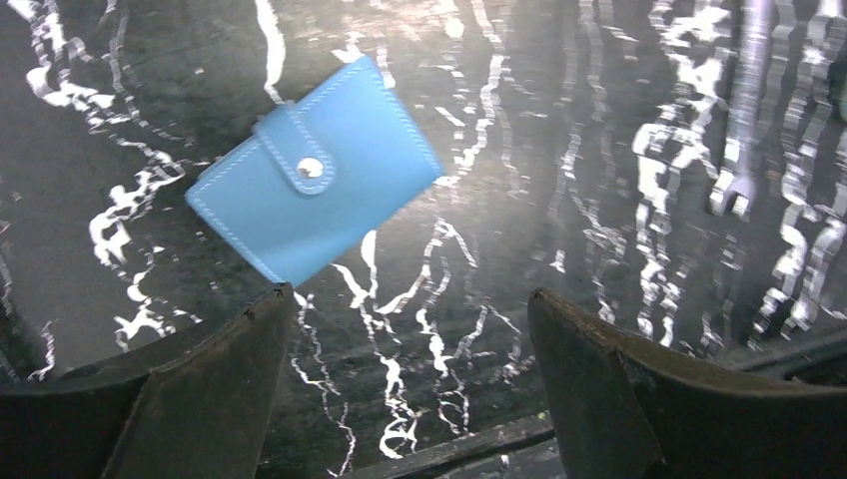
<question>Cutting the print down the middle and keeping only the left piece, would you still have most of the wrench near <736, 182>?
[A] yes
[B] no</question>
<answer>[B] no</answer>
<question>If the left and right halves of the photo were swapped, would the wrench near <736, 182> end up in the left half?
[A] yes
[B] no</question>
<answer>[A] yes</answer>
